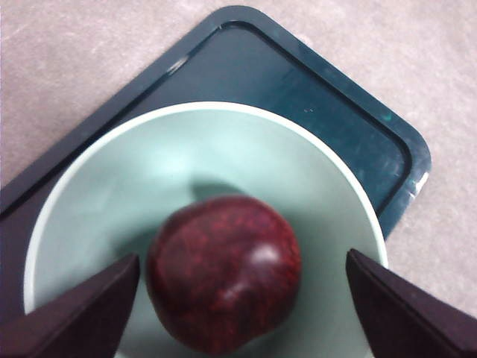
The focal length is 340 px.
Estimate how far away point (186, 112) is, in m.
0.132
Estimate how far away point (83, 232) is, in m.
0.128
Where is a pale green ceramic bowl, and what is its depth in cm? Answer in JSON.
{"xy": [90, 193], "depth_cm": 12.6}
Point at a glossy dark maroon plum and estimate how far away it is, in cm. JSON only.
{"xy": [223, 282], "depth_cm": 10.8}
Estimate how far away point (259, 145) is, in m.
0.148
